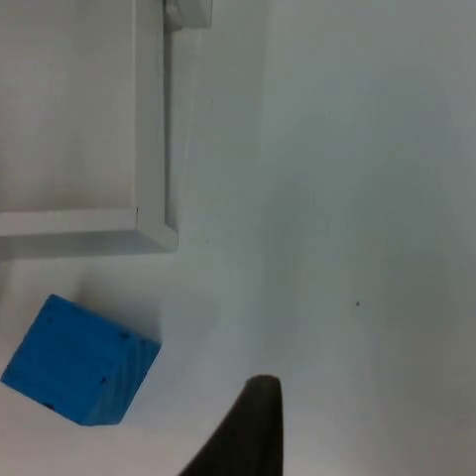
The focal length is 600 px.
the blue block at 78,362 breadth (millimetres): 65
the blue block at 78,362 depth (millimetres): 299
